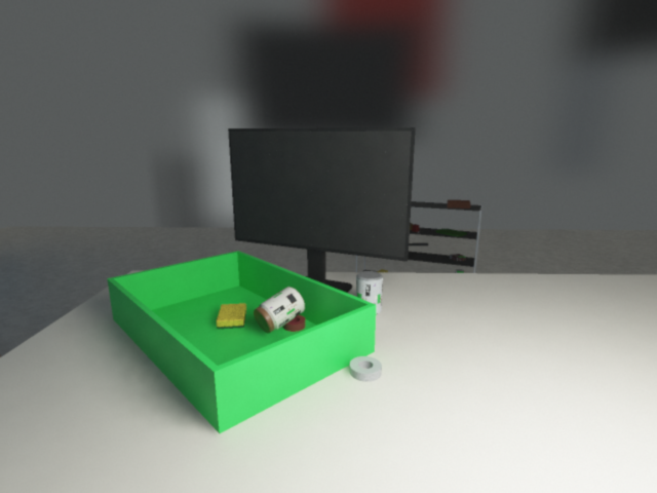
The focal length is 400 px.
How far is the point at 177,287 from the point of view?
3.964 ft

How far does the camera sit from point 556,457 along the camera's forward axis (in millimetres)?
640

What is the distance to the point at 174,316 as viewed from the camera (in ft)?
3.692

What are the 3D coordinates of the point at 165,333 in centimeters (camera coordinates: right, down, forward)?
(-32.3, 17.2, 80.3)

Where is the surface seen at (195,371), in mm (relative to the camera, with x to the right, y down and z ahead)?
(-236, 222, 719)

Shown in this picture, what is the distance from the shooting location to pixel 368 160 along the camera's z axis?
1.147 meters

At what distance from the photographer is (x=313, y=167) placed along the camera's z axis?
1.219 m

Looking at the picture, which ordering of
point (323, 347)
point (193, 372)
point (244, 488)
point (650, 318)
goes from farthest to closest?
point (650, 318) → point (323, 347) → point (193, 372) → point (244, 488)

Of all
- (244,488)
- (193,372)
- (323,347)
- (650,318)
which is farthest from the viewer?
(650,318)

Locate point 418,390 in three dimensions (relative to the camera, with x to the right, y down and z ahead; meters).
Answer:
(0.179, 0.287, 0.807)

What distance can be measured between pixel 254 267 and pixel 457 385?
0.698 m

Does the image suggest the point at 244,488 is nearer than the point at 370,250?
Yes

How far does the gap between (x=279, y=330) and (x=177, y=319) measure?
0.963ft

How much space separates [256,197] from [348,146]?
36.1cm

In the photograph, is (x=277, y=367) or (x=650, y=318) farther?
(x=650, y=318)

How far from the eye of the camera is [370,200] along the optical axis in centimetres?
117.4

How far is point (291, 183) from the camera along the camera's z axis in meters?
1.262

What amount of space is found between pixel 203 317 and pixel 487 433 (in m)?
0.760

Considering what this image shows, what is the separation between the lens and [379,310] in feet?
3.762

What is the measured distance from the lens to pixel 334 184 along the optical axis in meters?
1.206

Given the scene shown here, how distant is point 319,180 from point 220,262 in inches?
16.21

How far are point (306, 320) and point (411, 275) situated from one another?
1.705 ft

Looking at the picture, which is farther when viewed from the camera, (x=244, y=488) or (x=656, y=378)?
(x=656, y=378)
